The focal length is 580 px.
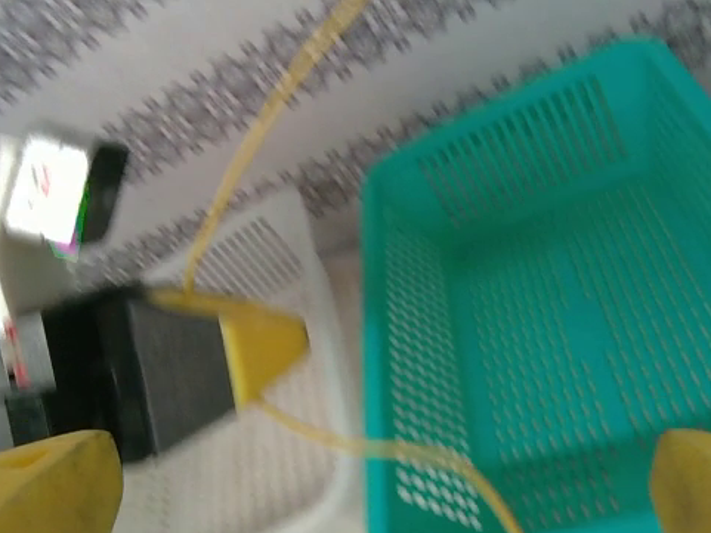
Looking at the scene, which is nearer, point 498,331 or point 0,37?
point 498,331

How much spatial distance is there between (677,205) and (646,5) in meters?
0.16

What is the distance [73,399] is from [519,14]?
421 millimetres

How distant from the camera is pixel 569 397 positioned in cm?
40.1

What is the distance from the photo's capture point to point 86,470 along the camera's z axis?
0.291 feet

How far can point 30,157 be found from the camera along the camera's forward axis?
0.20 m

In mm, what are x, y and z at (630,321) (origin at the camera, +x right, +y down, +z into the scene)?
(197, 39, 407)

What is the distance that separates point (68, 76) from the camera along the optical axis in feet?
1.77

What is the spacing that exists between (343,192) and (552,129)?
9.03 inches

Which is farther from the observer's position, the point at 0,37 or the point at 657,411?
the point at 0,37

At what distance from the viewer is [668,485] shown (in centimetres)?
8.9

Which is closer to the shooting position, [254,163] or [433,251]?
[433,251]

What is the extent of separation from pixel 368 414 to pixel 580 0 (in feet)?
1.16

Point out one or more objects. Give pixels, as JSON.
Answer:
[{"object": "yellow cable", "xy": [296, 71]}]

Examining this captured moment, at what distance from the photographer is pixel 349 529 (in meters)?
0.44

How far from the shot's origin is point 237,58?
1.668ft

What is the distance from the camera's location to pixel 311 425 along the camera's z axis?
1.680 feet

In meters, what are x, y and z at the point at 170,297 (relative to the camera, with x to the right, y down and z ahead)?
(-0.072, 0.012, 0.232)
